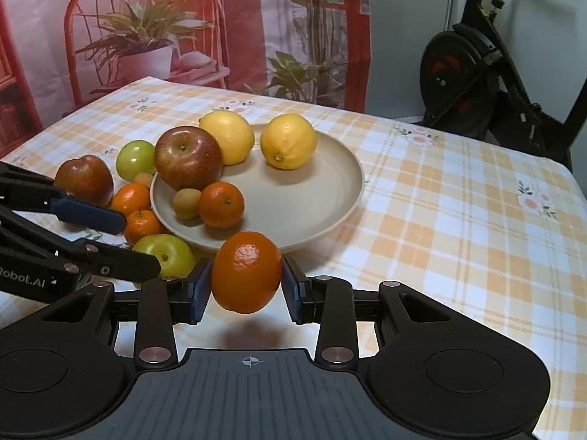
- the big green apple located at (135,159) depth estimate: 30.9 centimeters
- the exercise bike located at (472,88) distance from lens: 90.4 centimeters
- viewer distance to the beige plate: 27.0 centimeters
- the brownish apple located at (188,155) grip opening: 6.1 centimeters
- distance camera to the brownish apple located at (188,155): 26.1 centimeters
